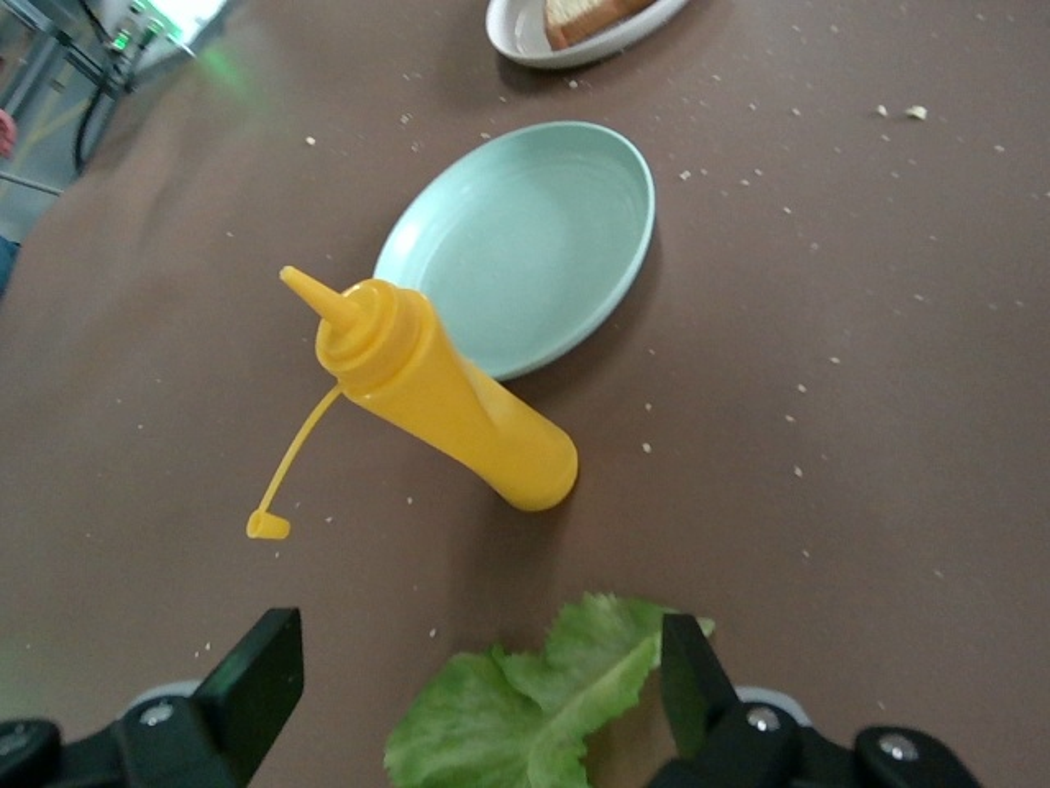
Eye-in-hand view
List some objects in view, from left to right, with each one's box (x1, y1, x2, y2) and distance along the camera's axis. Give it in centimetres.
1. yellow squeeze bottle: [248, 266, 578, 538]; 20.5 cm
2. light green oval plate: [374, 121, 655, 379]; 41.6 cm
3. green lettuce leaf: [384, 594, 668, 788]; 27.5 cm
4. white plate: [486, 0, 689, 69]; 53.0 cm

